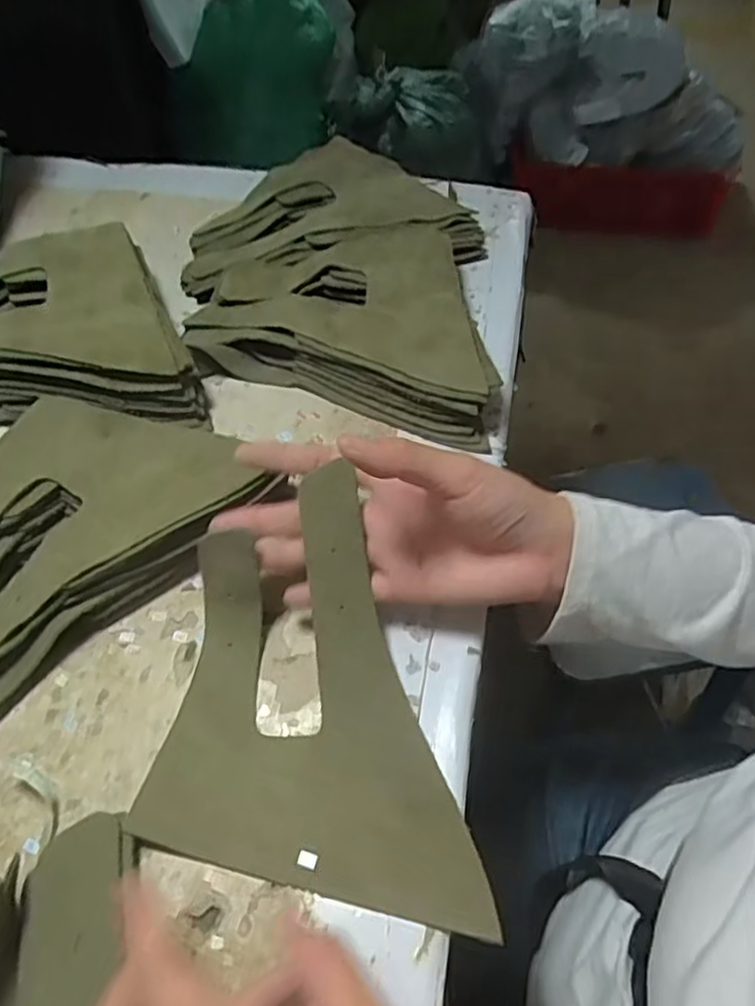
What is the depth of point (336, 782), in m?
0.292
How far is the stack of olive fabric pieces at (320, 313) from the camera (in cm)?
48.9
